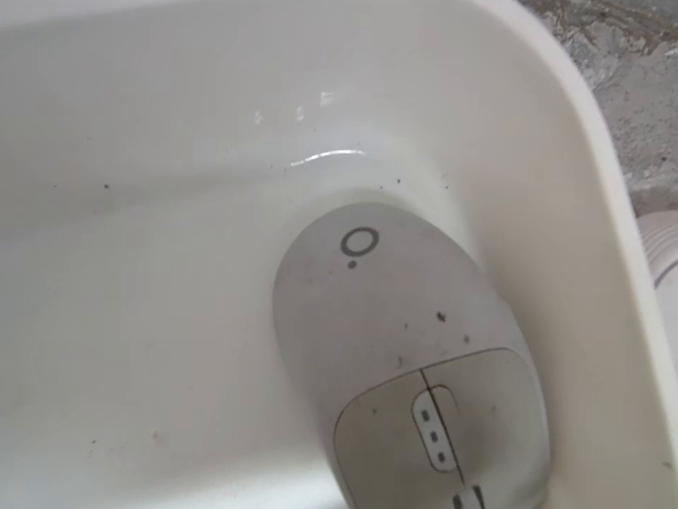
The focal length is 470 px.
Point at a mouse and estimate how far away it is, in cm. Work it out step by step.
Pixel: (401, 338)
Endpoints: (319, 426), (522, 333)
Size in pixels = √((522 − 319)² + (426 − 333)²) = 223 px
Physical size ≈ 5.9 cm
Distance = focal length × physical size / size in pixels = 470 × 5.9 / 223 = 12.4 cm
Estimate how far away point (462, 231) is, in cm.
15.7
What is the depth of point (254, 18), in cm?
9.4
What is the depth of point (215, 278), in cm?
14.3
